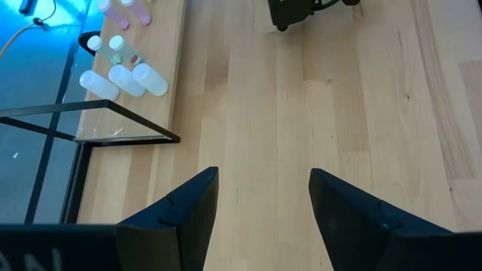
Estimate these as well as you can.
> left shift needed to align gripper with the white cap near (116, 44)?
Yep.
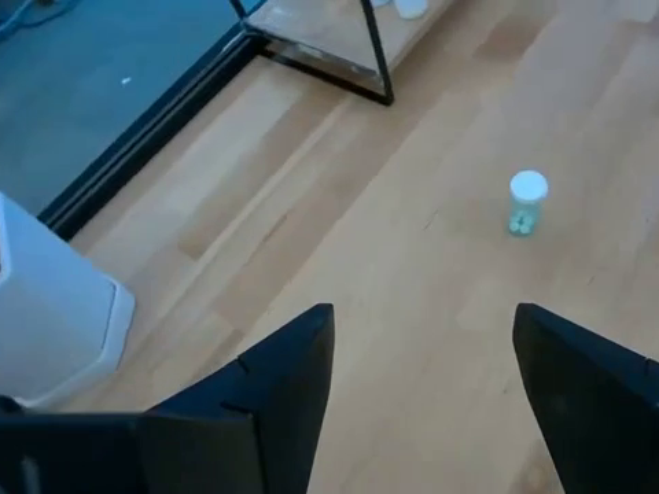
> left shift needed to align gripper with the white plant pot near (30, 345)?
Yep.
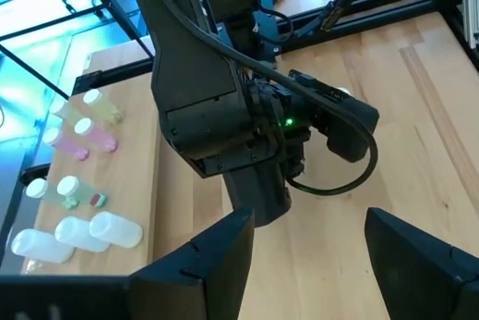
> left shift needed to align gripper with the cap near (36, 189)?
Yep.
